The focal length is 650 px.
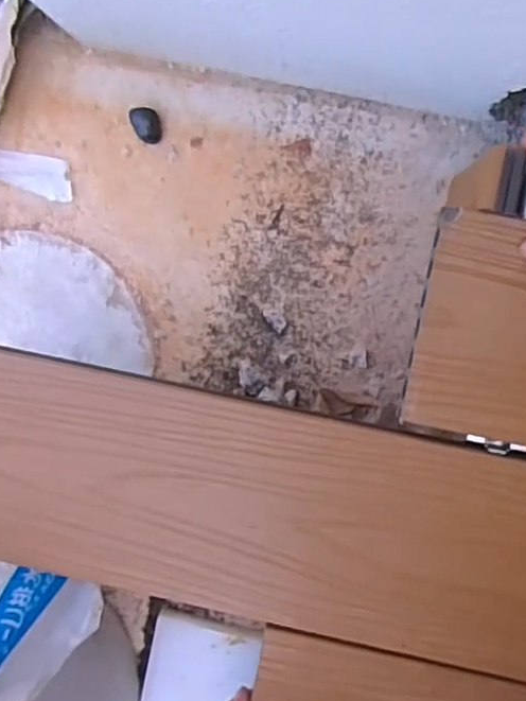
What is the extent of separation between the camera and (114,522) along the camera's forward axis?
1.484ft

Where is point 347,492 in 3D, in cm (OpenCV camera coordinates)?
(5.4, 9.0, 42.0)

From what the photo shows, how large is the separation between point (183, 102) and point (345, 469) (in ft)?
1.085

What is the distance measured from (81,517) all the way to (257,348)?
7.60 inches

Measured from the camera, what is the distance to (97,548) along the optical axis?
464 millimetres

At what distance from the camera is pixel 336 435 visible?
1.381ft

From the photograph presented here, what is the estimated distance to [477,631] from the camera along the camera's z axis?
1.418 ft

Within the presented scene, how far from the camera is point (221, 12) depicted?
390 millimetres

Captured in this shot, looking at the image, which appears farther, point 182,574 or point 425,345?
point 182,574

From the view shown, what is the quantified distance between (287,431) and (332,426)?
0.095 ft

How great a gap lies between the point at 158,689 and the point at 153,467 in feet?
0.841

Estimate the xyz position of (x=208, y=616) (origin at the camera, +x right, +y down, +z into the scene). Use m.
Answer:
(-0.047, 0.230, 0.588)

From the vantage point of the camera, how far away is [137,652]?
60.1 centimetres

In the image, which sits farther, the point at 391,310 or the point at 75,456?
the point at 391,310

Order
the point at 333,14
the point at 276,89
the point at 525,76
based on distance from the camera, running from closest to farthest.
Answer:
the point at 333,14, the point at 525,76, the point at 276,89

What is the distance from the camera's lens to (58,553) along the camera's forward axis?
470 millimetres

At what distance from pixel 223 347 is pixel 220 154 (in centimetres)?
16.4

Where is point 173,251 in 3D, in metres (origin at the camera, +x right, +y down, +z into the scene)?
(-0.077, -0.085, 0.558)

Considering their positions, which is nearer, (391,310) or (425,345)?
(425,345)

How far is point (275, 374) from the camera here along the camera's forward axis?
55.8cm

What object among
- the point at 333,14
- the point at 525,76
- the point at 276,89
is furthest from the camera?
the point at 276,89

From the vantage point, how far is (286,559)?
0.429 m

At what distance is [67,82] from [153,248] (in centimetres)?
16.0
